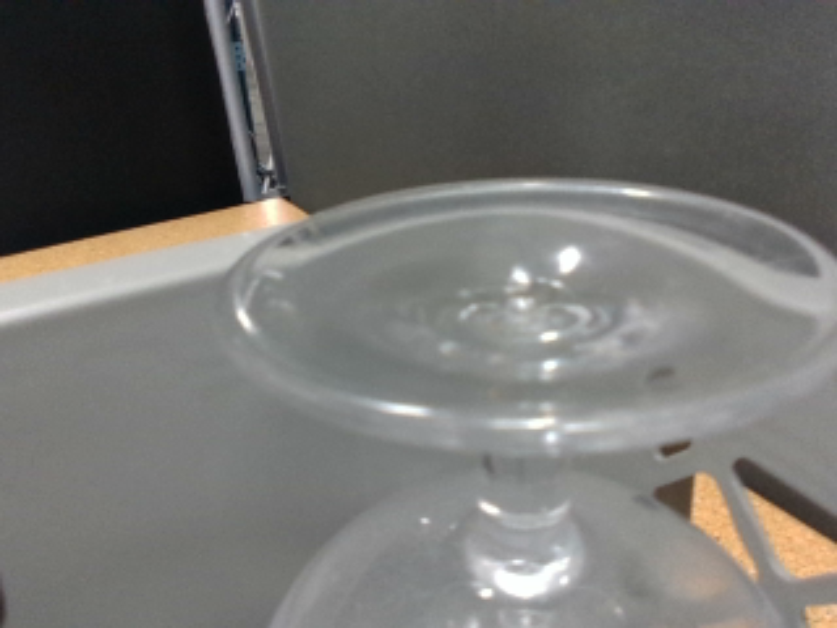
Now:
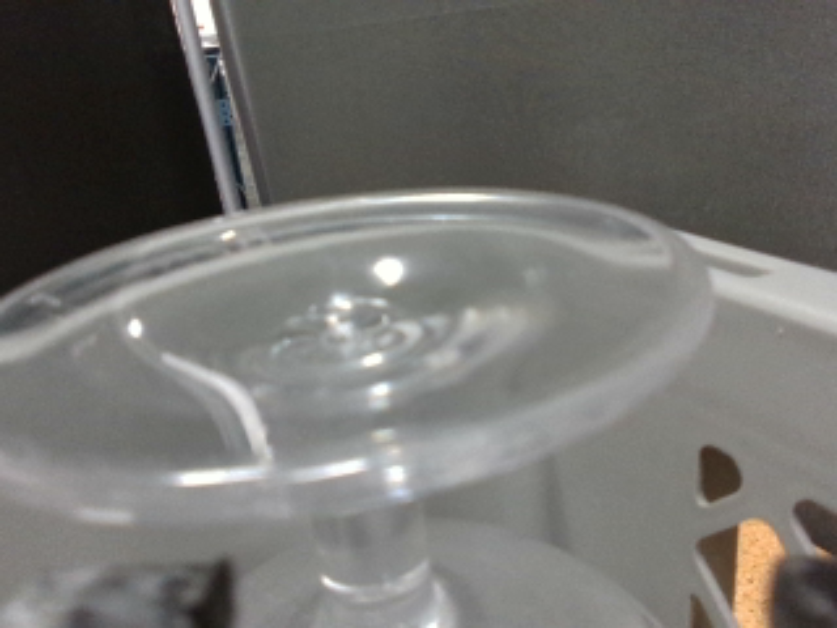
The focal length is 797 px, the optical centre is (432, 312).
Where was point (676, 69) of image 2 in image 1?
[679, 53]
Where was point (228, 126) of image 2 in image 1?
[241, 71]
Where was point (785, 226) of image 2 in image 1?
[772, 211]
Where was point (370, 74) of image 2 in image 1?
[386, 35]
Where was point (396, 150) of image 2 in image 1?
[408, 111]
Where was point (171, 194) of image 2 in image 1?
[186, 141]
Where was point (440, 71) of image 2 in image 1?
[455, 38]
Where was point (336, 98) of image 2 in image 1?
[351, 55]
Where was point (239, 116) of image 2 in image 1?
[253, 61]
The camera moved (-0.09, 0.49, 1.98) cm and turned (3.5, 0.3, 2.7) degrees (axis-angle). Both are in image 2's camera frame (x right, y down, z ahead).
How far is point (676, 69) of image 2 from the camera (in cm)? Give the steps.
Match in image 1: (679, 53)
Lens distortion: small
With the camera's turn undone = (679, 53) rotated by (-3.5, -0.3, -2.7) degrees = (659, 95)
Shift in y = 95 - 69 = 26 px
Pixels from centre = 95 - 312 = -217 px
Depth = (focal length × move down - pixels from centre × move ahead) / shift = (797 × 0.49 - (-217) × 1.98) / 26 = (390.53 - (-429.66)) / 26 = 820.19 / 26 = 31.5 cm
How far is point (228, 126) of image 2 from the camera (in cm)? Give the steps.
Match in image 1: (241, 71)
Lens distortion: small
With the camera's turn undone = (241, 71) rotated by (-3.5, -0.3, -2.7) degrees = (230, 132)
Shift in y = 132 - 126 = 6 px, too small to triangulate
Depth ≈ 73.8 cm
